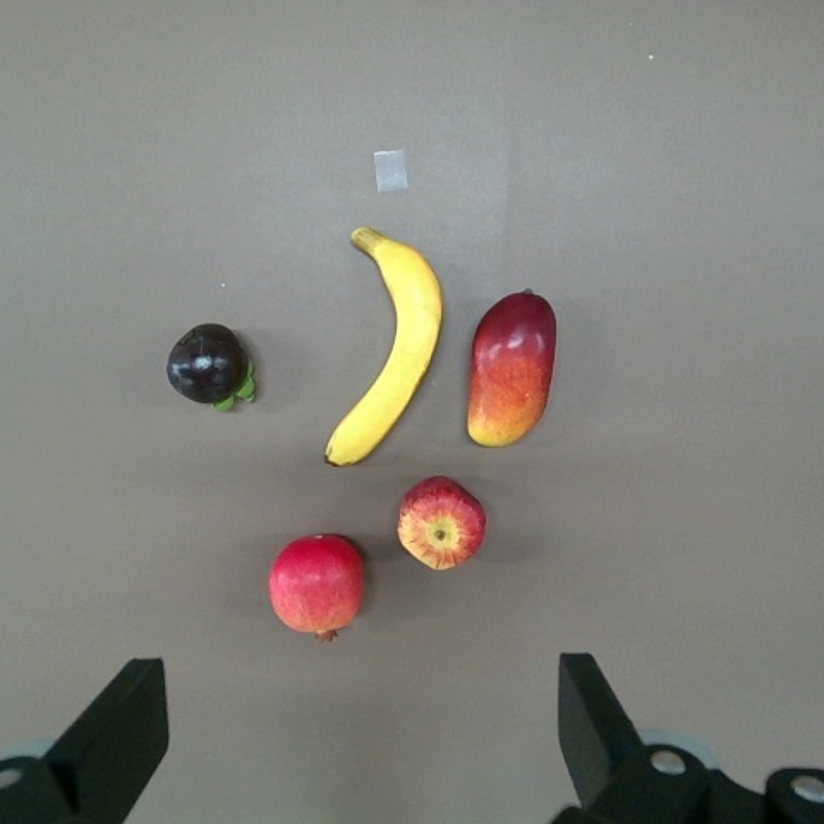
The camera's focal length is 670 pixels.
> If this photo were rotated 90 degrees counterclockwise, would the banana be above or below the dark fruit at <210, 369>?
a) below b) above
b)
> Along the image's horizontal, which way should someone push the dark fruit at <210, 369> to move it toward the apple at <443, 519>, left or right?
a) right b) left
a)
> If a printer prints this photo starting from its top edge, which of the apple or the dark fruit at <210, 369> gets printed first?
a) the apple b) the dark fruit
b)
